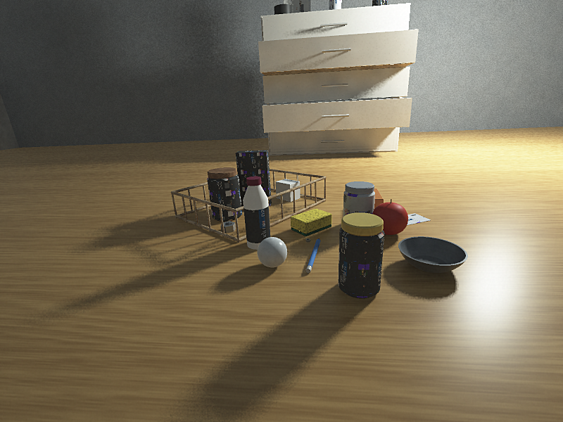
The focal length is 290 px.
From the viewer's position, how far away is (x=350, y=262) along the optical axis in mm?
428

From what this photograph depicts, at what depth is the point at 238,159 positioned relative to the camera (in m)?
0.84

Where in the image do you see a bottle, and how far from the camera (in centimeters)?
(255, 213), 59.1 centimeters

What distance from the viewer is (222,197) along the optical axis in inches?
29.72

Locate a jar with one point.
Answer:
[359, 197]

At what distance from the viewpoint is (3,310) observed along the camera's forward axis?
46.1cm

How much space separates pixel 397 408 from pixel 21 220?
108.7 cm

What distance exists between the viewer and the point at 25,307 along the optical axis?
1.527 ft

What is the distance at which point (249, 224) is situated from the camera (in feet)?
1.98

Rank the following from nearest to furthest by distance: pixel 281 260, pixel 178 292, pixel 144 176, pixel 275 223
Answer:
pixel 178 292, pixel 281 260, pixel 275 223, pixel 144 176

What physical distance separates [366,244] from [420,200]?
1.814 ft

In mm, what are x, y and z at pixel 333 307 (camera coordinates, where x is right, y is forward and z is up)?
(77, 430, -144)

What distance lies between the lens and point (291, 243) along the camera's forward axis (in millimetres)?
637

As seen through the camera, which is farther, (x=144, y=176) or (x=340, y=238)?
(x=144, y=176)

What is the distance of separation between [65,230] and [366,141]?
59.77 inches

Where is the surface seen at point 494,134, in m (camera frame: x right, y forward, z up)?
(1.684, 2.282, 0.604)

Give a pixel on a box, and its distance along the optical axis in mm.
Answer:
[286,186], 908 mm

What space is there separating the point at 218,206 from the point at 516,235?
25.85 inches

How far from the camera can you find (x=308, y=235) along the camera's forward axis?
2.202 feet

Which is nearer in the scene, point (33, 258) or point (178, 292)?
point (178, 292)

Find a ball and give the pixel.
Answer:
(271, 252)
